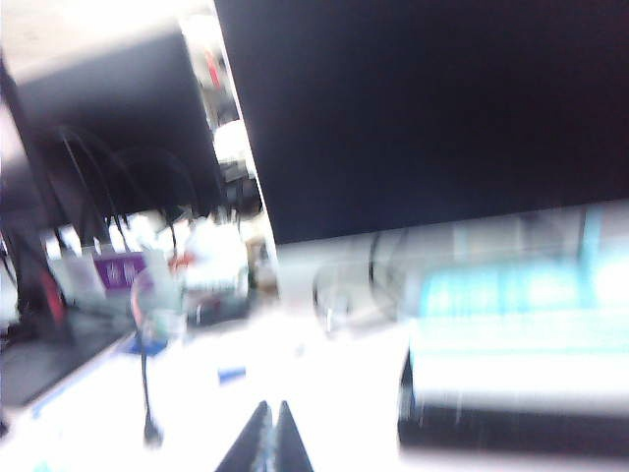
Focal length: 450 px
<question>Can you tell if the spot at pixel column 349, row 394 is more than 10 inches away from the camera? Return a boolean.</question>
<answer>True</answer>
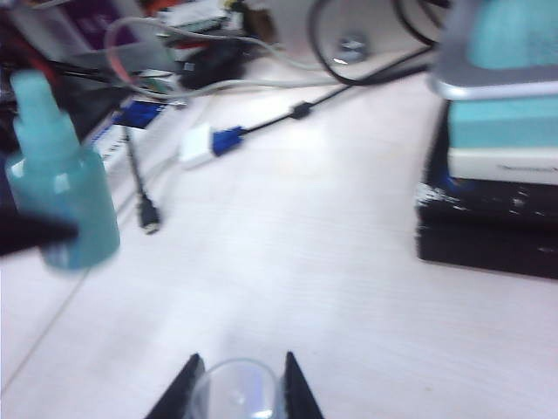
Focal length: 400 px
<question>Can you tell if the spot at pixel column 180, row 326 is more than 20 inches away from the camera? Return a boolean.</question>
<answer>False</answer>
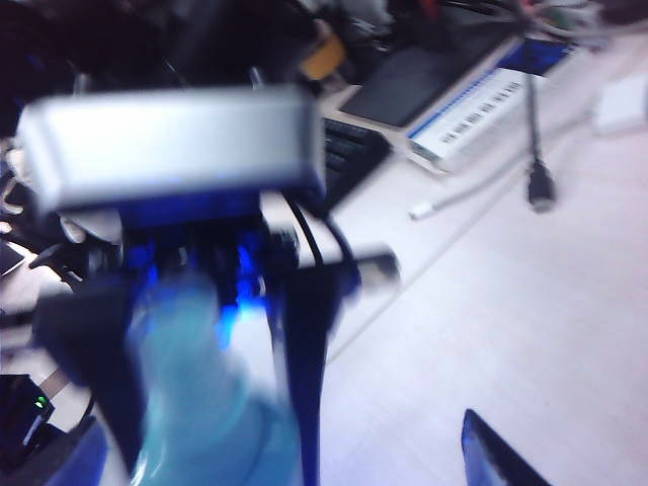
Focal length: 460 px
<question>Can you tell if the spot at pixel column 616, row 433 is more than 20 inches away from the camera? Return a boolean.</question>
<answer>False</answer>
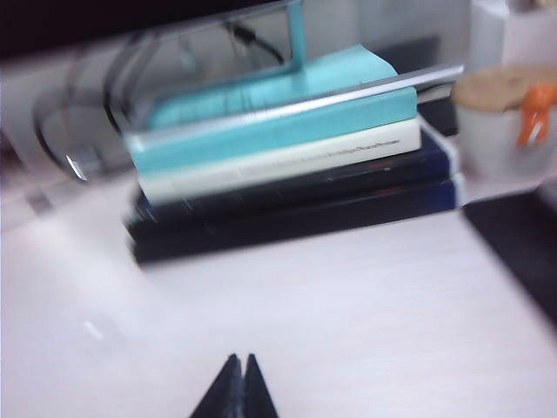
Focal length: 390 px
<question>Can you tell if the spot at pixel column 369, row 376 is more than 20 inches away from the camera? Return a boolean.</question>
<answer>False</answer>
